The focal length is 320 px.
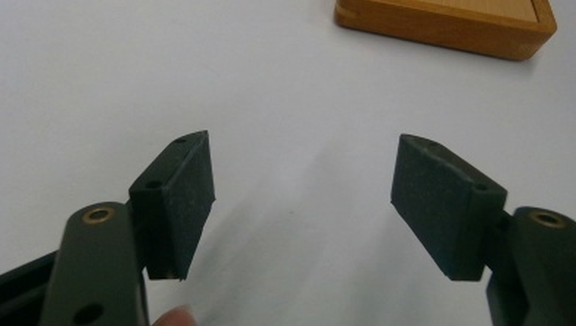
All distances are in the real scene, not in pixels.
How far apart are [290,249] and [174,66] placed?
0.113 meters

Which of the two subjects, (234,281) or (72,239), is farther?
(234,281)

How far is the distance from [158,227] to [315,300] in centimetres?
6.6

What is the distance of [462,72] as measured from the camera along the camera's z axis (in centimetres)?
18.5

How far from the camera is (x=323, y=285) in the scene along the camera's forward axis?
11.6 cm

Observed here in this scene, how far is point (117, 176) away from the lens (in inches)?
5.19

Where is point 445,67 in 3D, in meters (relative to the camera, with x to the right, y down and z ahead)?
(0.091, -0.055, 0.185)

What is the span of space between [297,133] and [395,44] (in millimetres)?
93

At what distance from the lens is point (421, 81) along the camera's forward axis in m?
0.178

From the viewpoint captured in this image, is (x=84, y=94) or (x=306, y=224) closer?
(x=306, y=224)

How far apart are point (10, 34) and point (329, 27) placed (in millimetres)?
179

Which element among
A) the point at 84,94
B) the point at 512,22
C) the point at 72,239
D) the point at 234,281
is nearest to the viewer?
the point at 72,239

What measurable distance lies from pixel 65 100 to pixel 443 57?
0.207m

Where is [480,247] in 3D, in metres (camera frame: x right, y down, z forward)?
(0.046, 0.020, 0.076)

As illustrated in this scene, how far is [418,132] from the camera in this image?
0.158 m

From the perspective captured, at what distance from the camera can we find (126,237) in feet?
0.208

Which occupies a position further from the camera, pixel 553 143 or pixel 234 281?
pixel 553 143

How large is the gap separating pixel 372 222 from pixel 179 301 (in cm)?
7.9

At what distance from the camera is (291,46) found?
0.603 ft

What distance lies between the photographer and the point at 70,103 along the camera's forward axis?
0.149 meters

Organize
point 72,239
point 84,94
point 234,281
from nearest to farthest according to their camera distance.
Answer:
point 72,239, point 234,281, point 84,94

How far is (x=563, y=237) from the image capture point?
6.3 cm

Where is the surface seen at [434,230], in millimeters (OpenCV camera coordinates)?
(40, 18, 86)
